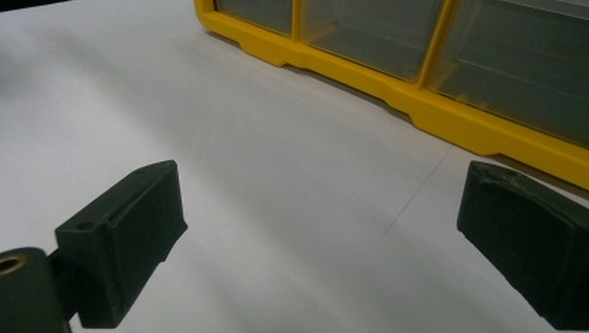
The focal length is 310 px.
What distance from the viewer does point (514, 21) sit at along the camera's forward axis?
0.169 m

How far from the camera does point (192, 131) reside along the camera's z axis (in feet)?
0.727

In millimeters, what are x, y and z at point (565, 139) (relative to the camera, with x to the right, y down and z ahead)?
(162, -16, 183)

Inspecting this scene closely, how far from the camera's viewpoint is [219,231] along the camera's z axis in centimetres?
16.2

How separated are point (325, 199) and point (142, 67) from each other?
0.223m

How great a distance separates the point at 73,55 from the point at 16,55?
1.97 inches

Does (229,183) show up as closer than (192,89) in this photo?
Yes

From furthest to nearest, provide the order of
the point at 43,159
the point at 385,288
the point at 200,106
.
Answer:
the point at 200,106 > the point at 43,159 > the point at 385,288

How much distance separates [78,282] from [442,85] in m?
0.226

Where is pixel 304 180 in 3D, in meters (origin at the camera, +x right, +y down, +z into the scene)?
(0.006, 0.009, 0.191)

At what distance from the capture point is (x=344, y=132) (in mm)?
227

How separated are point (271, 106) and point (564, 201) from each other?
0.204 metres

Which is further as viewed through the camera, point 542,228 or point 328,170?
point 328,170

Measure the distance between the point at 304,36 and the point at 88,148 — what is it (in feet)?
0.627

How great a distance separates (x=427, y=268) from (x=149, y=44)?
13.02 inches

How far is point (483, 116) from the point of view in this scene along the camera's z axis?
202 mm

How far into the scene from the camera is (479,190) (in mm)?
83

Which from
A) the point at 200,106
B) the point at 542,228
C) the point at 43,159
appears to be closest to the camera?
the point at 542,228

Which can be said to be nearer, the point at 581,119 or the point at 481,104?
the point at 581,119

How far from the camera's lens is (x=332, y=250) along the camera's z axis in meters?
0.157

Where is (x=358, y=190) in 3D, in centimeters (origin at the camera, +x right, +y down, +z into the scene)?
(3.9, 1.5, 18.7)

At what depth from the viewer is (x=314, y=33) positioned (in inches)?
10.42

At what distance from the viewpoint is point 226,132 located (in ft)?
0.730
